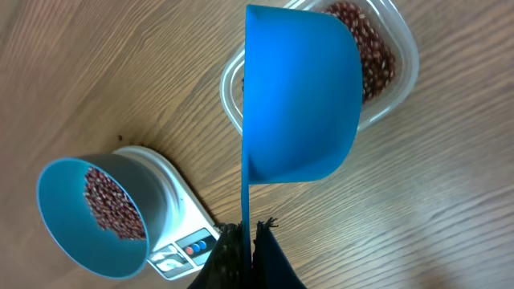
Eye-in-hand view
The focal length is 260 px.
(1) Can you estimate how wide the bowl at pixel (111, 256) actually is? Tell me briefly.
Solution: Just about 0.165 m.
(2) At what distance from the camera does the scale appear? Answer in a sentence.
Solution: It's 0.387 m away.
